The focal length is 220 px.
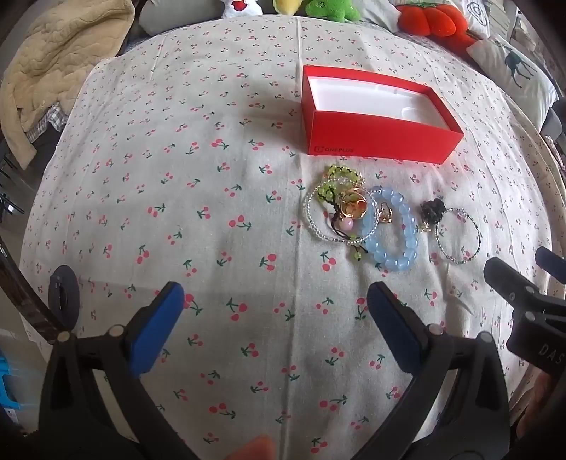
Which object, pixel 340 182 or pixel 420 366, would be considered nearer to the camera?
pixel 420 366

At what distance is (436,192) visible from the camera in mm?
185

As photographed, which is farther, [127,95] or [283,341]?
[127,95]

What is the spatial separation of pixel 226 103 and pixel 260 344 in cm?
26.1

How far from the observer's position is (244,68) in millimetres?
271

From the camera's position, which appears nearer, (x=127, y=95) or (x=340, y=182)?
(x=340, y=182)

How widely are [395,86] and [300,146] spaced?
0.158 m

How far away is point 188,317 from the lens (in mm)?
142

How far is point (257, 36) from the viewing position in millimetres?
305

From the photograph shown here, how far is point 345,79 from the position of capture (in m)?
0.205

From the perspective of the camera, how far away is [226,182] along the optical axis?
0.188 m

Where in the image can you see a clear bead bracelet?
(339, 209)

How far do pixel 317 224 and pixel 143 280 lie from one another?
15.4 cm

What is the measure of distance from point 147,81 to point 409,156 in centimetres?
45.4

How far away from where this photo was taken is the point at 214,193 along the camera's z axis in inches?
7.27

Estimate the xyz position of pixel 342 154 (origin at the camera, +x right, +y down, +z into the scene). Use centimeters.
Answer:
(7.1, -7.1, 20.9)

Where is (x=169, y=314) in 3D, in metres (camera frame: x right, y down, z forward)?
(-0.048, 0.042, 0.086)

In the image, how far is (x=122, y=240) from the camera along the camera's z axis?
0.554 ft
